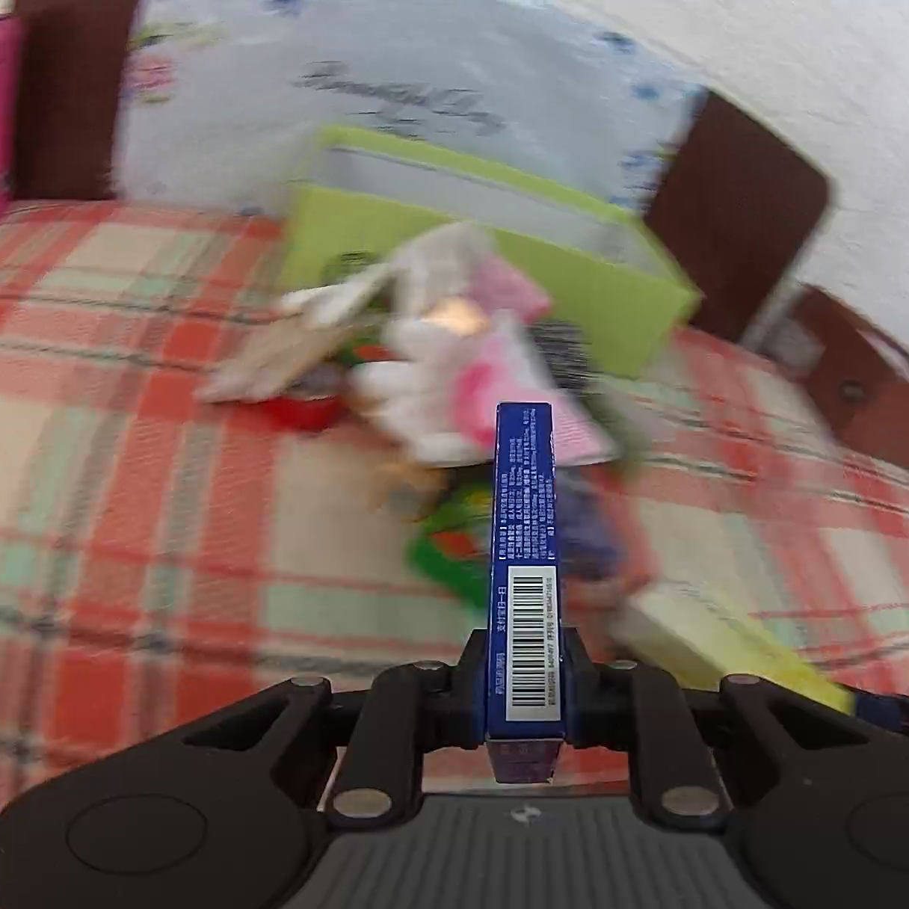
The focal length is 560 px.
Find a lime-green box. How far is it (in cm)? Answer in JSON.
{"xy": [397, 204], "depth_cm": 27.9}
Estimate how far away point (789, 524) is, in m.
0.404
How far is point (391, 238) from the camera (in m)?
0.295
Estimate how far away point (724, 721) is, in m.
0.089
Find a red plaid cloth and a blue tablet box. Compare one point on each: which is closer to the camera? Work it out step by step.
Red plaid cloth: at (143, 555), depth ~ 18.8 cm
Blue tablet box: at (525, 693), depth ~ 10.6 cm
Compare the depths: 10.6 < 18.8
Closer: blue tablet box
